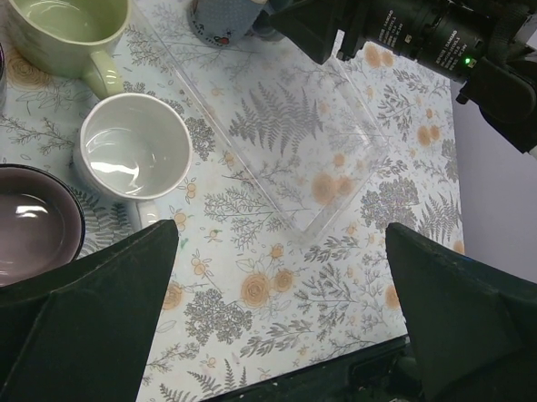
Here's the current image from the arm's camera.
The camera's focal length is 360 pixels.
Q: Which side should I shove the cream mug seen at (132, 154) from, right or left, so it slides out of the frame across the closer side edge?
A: Right
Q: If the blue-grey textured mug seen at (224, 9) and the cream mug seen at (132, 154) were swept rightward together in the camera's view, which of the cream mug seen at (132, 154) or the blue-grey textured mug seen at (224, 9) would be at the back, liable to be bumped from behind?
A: The cream mug
